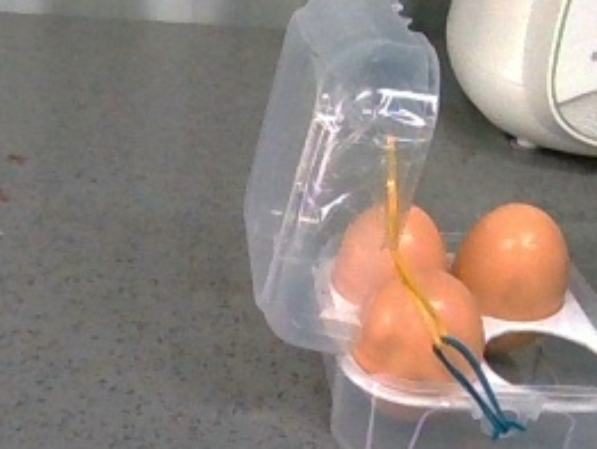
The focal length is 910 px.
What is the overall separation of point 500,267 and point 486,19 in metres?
0.266

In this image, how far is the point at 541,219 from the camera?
0.351 meters

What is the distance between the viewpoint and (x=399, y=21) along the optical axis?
275 millimetres

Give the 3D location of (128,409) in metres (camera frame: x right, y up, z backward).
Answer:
(-0.061, -0.066, -0.318)

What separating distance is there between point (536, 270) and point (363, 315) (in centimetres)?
7.3

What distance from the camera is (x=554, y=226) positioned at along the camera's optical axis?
0.351 meters

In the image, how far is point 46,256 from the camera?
0.406m

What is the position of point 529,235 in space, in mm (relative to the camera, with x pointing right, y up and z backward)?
(83, -5, -344)

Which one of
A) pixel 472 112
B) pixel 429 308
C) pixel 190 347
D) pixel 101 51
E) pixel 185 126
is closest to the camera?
pixel 429 308

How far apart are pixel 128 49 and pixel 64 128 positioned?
0.565 ft

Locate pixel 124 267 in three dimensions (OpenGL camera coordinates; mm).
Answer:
(-79, -20, -406)

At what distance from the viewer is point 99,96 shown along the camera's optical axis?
1.970 ft

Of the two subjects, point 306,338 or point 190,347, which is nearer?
point 306,338

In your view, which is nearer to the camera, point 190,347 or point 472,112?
point 190,347

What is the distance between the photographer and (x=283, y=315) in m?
0.297

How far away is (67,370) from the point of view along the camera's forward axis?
33.4 cm

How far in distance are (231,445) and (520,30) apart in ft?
1.079

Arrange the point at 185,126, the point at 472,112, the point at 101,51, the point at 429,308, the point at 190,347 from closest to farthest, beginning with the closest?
the point at 429,308 → the point at 190,347 → the point at 185,126 → the point at 472,112 → the point at 101,51

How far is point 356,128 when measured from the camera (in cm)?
25.8

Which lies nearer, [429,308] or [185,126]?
[429,308]

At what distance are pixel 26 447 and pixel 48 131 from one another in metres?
0.285

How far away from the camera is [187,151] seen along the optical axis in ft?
1.743

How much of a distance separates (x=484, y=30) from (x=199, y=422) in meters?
0.344
